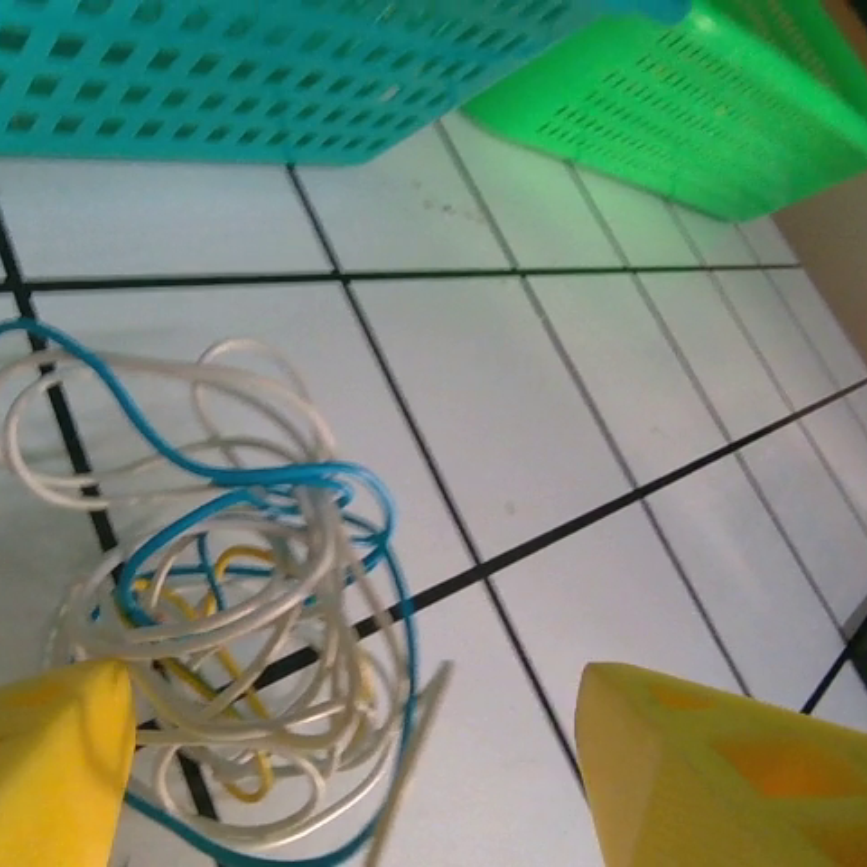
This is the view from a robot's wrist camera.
Please estimate how far the green basket at (739, 109) lies ahead of the gripper tips along its pointing axis. Reply in plain English.
Projected onto the approach axis, the distance from the fingertips to the green basket at (739, 109) comes to 0.293 m.
What move in the plane perpendicular to the gripper's axis makes the tool tip face the green basket at (739, 109) head-on? Reply in plain English.
Centering the claw on the green basket at (739, 109) means moving it 0.181 m to the right and 0.063 m up.
gap between jaw tips and the teal basket at (233, 80)? Reply in plain English.
The teal basket at (233, 80) is located 0.140 m from the end effector's fingertips.
